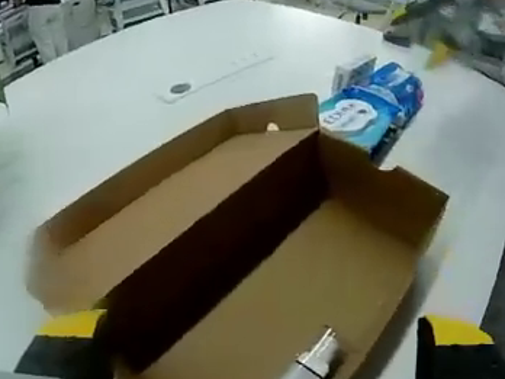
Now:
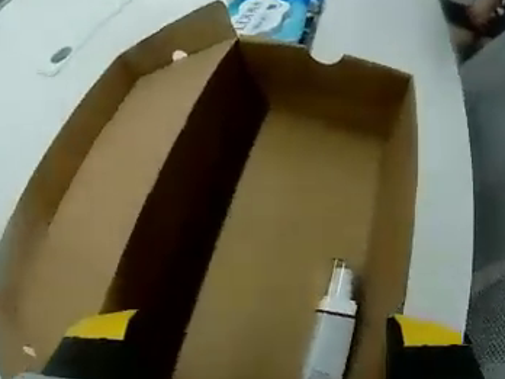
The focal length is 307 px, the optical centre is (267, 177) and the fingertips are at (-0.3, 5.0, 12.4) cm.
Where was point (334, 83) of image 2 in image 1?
[384, 188]
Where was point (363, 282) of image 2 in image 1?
[343, 354]
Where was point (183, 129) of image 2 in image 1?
[245, 184]
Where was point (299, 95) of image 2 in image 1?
[354, 190]
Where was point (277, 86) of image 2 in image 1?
[339, 178]
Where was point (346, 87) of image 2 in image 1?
[392, 195]
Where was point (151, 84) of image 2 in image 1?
[241, 143]
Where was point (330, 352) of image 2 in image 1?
out of view
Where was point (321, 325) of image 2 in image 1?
[293, 373]
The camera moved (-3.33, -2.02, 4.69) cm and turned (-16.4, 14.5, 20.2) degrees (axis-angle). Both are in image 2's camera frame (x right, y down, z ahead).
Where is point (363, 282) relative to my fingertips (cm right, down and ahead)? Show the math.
Same point in image 1: (343, 354)
Lens distortion: too large to triangulate
Depth by eye ~ 22.2 cm
Right of the camera ~ 7.5 cm
Down from the camera ~ 8.2 cm
Offset = (right, down, depth) - fingertips = (7.5, 8.2, 22.2) - (-0.3, 5.0, 12.4) = (7.8, 3.2, 9.8) cm
Between the fingers? no
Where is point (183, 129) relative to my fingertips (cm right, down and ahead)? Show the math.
Same point in image 1: (245, 184)
Lens distortion: too large to triangulate
Depth by eye ~ 19.4 cm
Right of the camera ~ -5.5 cm
Down from the camera ~ -3.1 cm
Offset = (right, down, depth) - fingertips = (-5.5, -3.1, 19.4) - (-0.3, 5.0, 12.4) = (-5.2, -8.1, 7.0) cm
Between the fingers? no
